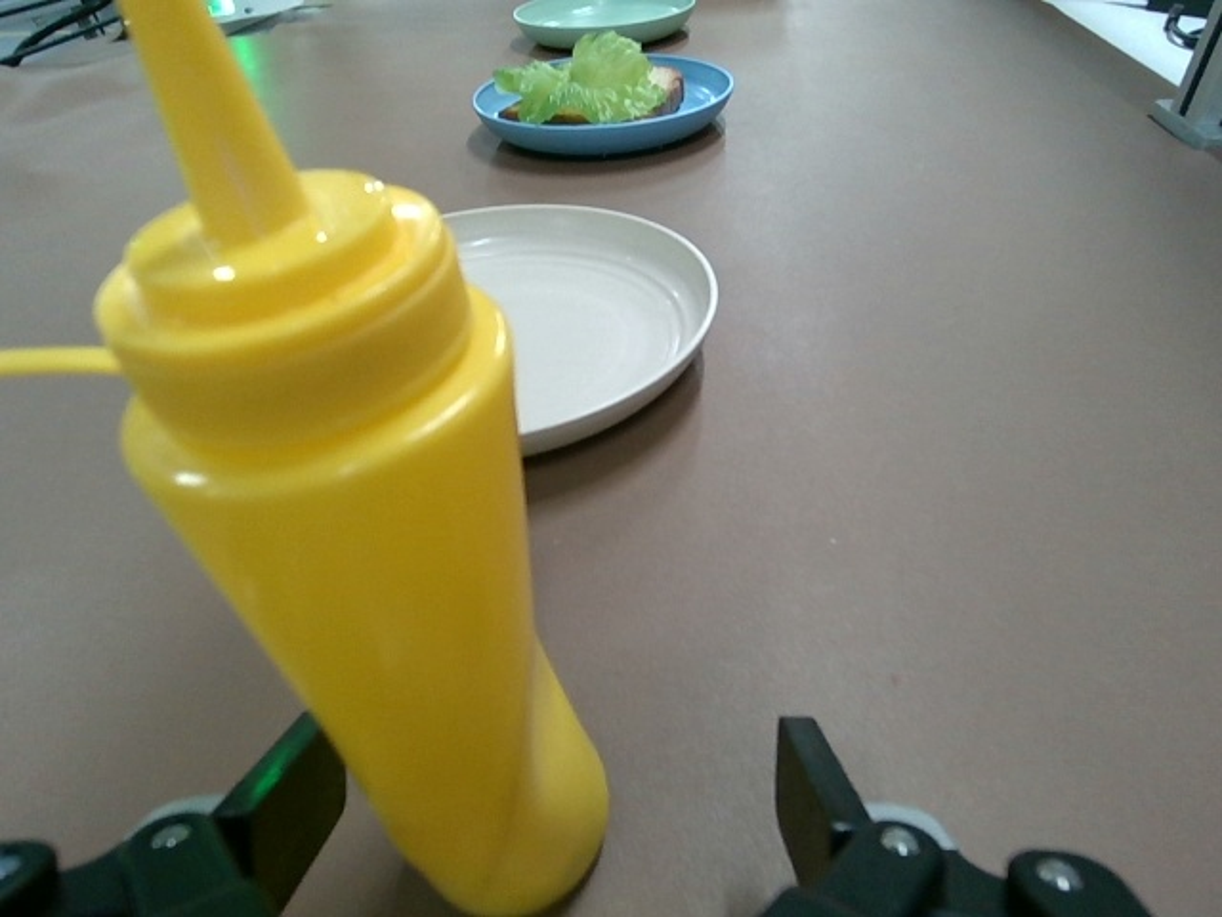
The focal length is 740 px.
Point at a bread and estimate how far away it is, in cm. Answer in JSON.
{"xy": [669, 77], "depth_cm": 57.6}
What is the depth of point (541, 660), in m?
0.142
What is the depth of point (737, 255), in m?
0.390
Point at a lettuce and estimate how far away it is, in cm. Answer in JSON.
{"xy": [604, 86], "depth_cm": 53.3}
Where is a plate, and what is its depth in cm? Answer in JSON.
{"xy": [604, 295], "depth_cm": 34.9}
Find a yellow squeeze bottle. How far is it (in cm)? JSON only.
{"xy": [319, 428], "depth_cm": 6.6}
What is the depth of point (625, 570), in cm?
23.0
